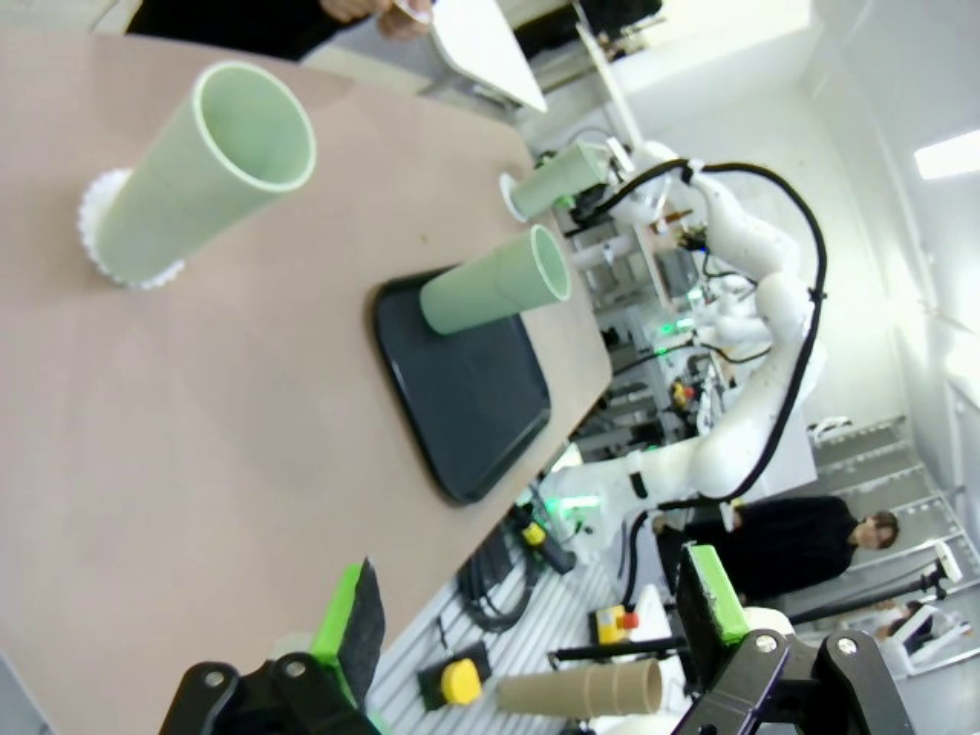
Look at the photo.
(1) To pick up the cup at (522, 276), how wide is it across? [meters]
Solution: About 0.069 meters
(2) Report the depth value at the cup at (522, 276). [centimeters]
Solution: About 56.3 centimeters
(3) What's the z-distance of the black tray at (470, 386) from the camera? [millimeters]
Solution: About 694 millimeters
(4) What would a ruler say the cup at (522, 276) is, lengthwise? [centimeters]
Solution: About 17.3 centimeters
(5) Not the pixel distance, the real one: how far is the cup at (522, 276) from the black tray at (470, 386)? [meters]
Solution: About 0.183 meters
